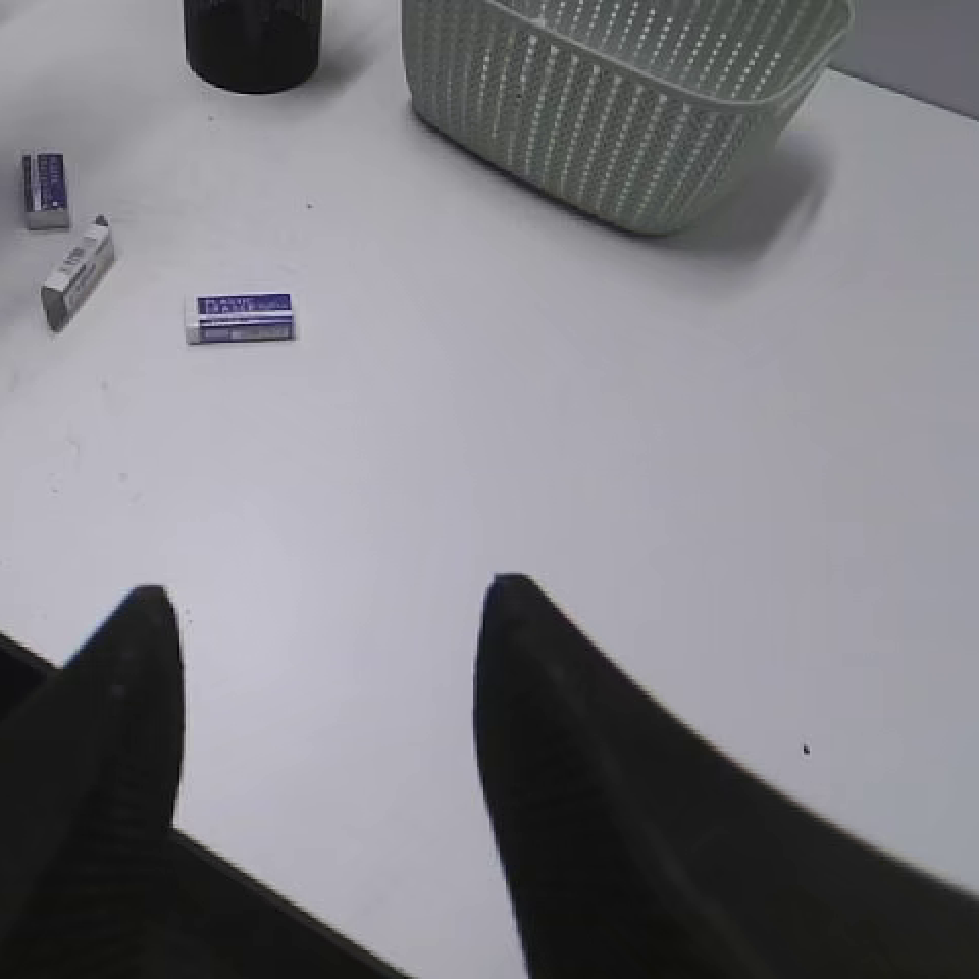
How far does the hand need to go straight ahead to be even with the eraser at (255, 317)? approximately 32.5cm
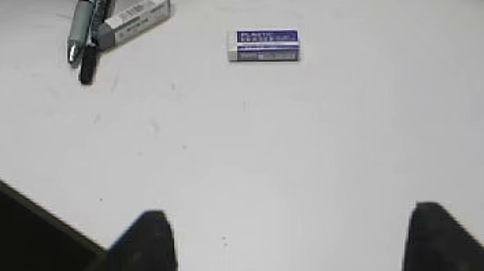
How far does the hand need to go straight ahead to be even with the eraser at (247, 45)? approximately 32.5cm
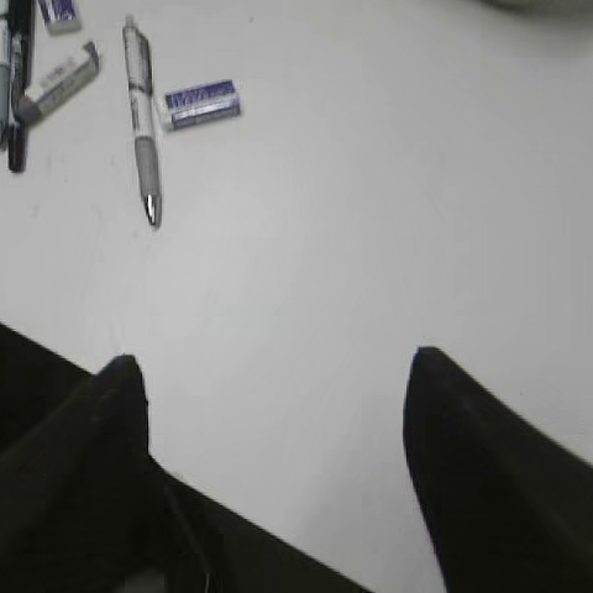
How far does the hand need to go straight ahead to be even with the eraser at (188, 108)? approximately 26.7cm
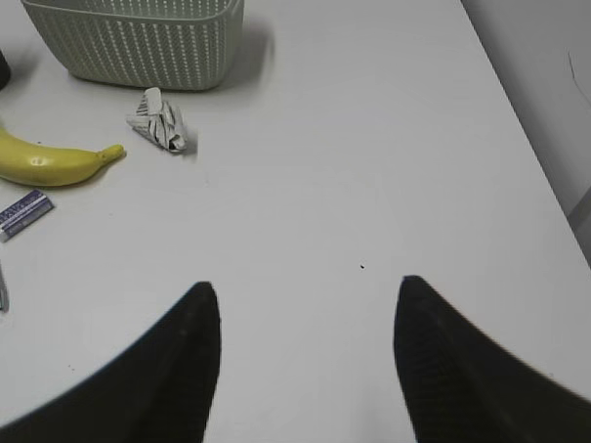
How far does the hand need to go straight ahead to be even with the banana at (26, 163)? approximately 28.8cm
